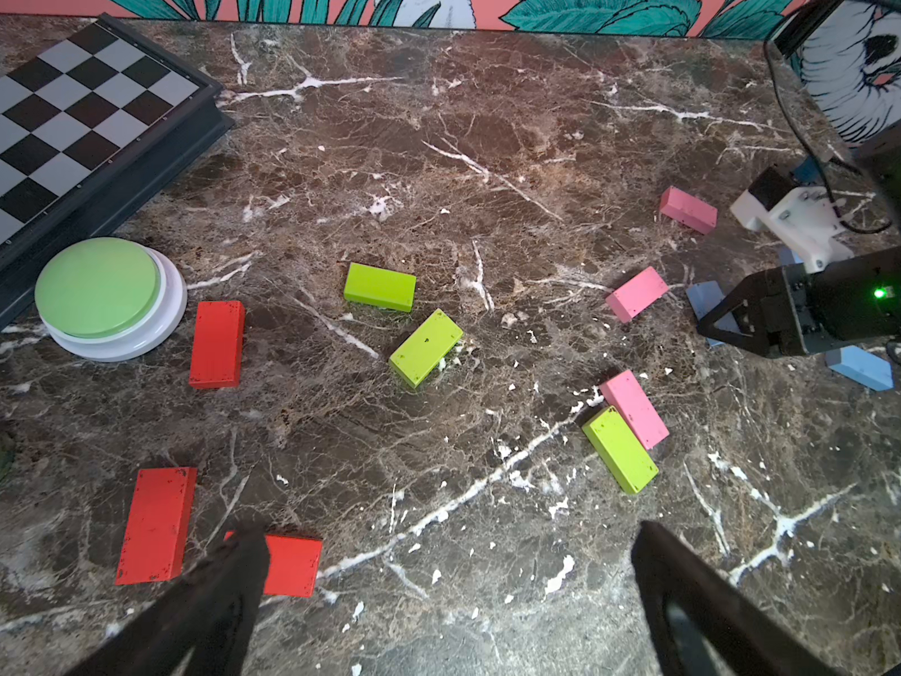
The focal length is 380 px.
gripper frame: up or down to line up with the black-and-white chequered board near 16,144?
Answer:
Up
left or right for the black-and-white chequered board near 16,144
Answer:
Left
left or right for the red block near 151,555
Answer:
Left
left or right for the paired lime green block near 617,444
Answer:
Right
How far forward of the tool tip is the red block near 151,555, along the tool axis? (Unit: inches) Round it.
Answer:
3 inches
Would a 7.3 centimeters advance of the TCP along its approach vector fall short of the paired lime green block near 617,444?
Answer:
Yes
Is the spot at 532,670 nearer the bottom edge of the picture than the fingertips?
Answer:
Yes
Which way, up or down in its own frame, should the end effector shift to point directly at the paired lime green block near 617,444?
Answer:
Down
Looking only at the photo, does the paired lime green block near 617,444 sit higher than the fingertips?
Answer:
Yes
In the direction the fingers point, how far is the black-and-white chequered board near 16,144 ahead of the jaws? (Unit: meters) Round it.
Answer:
0.25 meters
